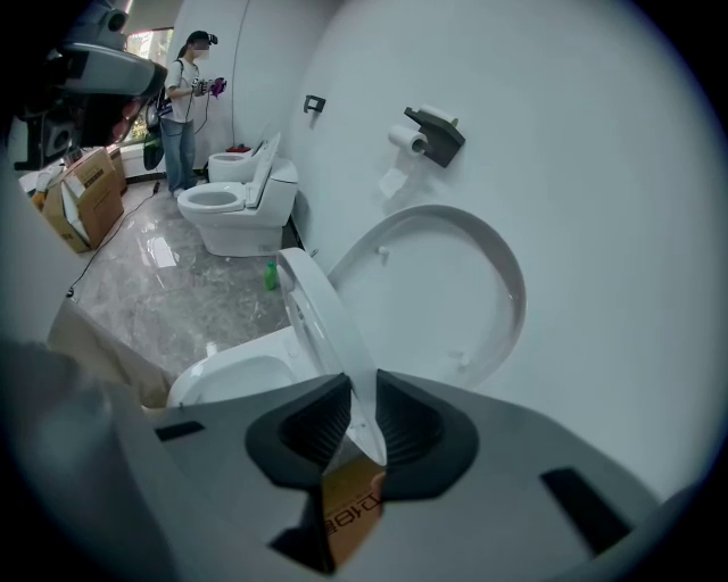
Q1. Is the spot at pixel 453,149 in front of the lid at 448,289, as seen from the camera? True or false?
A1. false

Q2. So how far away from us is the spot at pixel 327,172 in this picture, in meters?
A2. 0.901 m

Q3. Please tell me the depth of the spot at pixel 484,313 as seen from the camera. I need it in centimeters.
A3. 23.5 cm

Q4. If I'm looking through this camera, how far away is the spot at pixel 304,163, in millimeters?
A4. 1155 mm

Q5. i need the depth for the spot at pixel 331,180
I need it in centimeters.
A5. 87.2 cm

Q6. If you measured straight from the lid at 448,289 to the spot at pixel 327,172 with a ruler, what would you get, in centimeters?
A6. 99.9 cm

